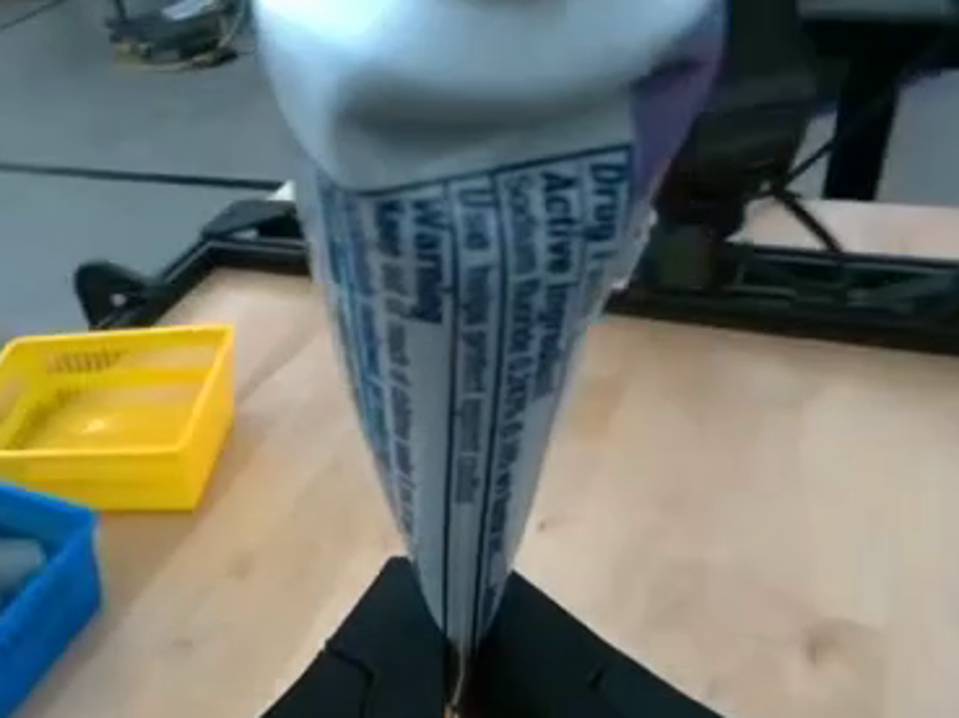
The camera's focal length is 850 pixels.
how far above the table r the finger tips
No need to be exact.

23 centimeters

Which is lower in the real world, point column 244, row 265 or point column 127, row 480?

point column 244, row 265

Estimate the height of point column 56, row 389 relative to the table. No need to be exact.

2 centimeters

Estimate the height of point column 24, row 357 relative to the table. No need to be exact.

5 centimeters

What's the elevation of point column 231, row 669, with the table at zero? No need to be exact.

0 centimeters

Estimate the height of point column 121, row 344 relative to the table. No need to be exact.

4 centimeters

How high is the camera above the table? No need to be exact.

32 centimeters

